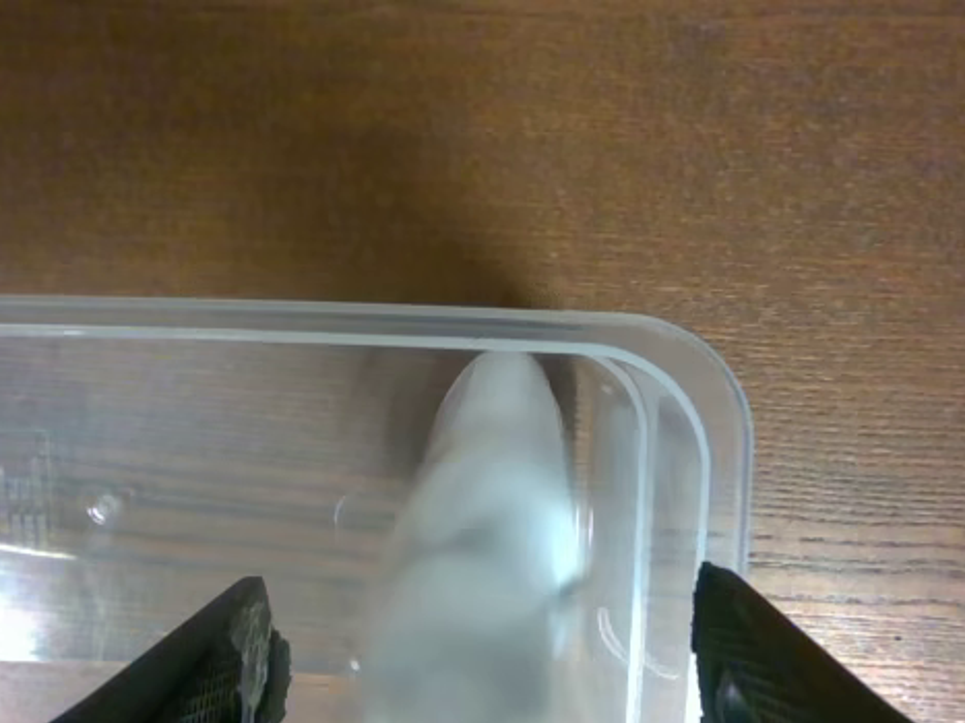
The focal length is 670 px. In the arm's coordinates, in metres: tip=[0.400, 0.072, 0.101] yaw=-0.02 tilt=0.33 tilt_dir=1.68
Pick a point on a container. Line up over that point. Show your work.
Container: pixel (81, 457)
Going straight down, the gripper lands at: (472, 448)
Offset right in the image ≈ -0.125 m
Offset up in the image ≈ -0.005 m
Image right, in the arm's axes = (cos(yaw), sin(yaw)) = (cos(-0.02), sin(-0.02)) = (1.000, -0.020)
Image up, in the arm's axes = (-sin(yaw), cos(yaw)) = (0.020, 1.000)
Move = offset right * image right + offset up * image up = -0.125 * (1.000, -0.020) + (-0.005) * (0.020, 1.000) = (-0.125, -0.003) m
Target = tip + move = (0.400, 0.072) + (-0.125, -0.003) = (0.275, 0.069) m
Distance to move = sqrt((-0.125)^2 + (-0.003)^2) = 0.125 m
Lined up before the move (within 0.02 m)? 0.125 >= 0.02, so no
